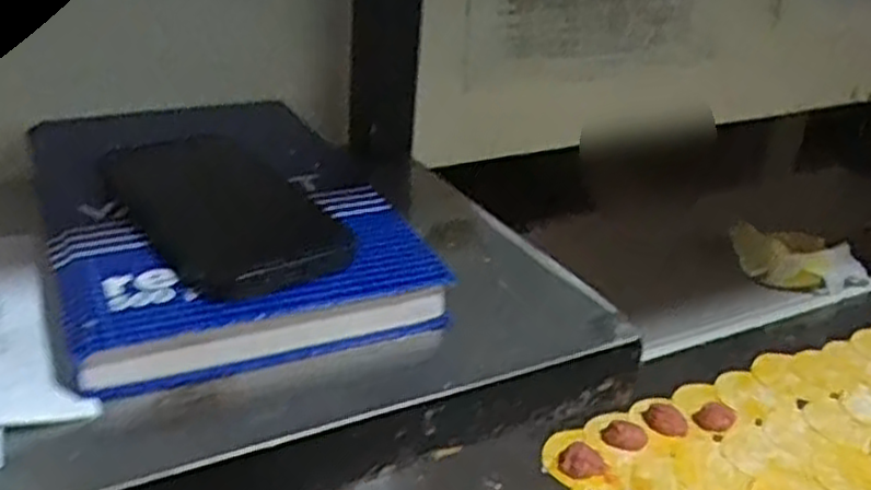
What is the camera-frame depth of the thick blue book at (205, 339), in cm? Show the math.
Edge pixels: (51, 271), (453, 274)
True size parallel to the image plane ≈ 23.2 cm
Size in pixels = √((453 − 51)² + (274 − 271)²) = 402 px
Focal length ≈ 820 px
Distance = focal length × true size / size in pixels = 820 × 23.2 / 402 = 47.3 cm
